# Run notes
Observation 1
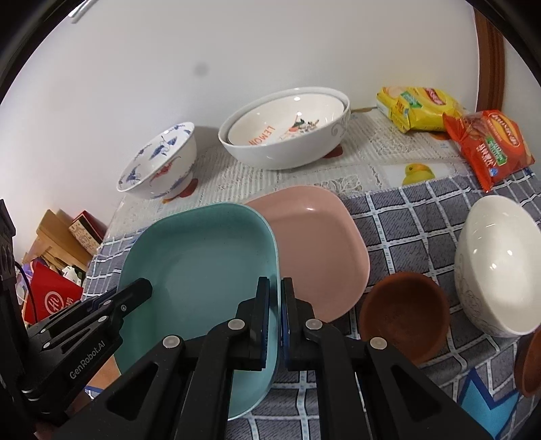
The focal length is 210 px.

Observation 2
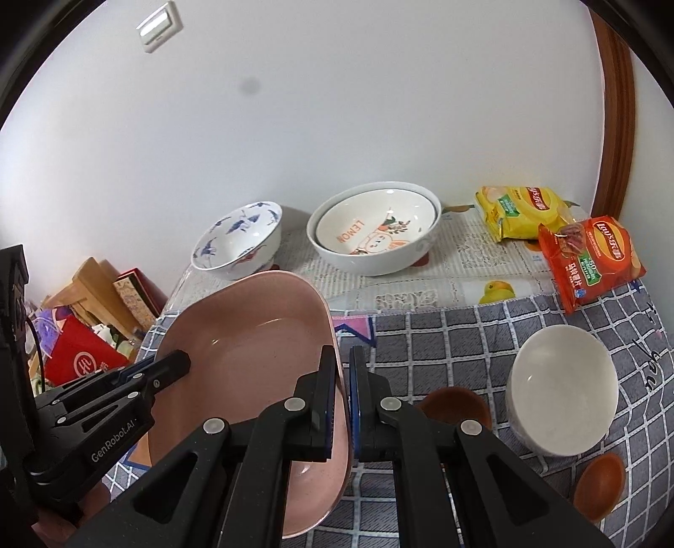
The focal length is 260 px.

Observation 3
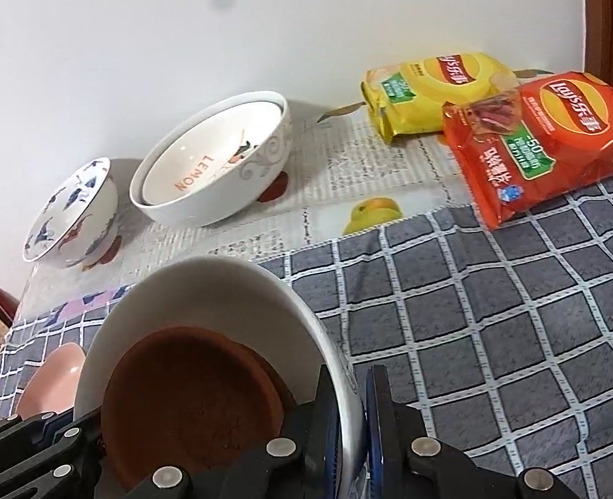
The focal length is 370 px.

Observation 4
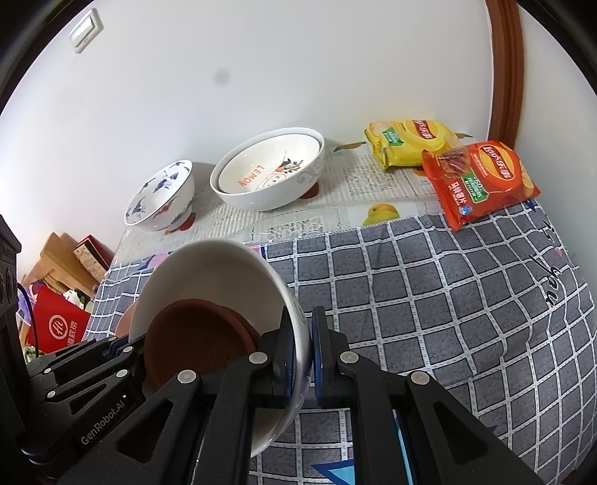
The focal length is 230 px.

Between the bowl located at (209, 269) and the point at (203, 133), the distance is 39.2 cm.
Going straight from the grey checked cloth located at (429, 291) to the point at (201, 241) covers 22.2 cm.
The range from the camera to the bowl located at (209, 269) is 13.7 cm.
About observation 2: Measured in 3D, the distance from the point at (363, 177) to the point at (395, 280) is 20.2 cm.
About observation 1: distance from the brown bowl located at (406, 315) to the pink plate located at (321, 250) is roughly 9.7 cm
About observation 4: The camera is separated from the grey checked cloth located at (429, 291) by 21.9 cm.
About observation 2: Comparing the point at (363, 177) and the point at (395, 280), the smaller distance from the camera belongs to the point at (395, 280).
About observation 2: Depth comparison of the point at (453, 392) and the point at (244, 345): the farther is the point at (453, 392).
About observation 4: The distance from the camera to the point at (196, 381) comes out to 6.4 cm.
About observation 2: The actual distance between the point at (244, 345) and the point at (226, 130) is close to 41.2 cm.
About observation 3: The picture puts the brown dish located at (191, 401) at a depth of 11.8 cm.
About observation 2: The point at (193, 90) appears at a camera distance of 30.8 cm.
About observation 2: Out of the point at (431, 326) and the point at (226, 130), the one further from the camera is the point at (226, 130).
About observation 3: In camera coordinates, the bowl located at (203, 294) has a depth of 13.8 cm.
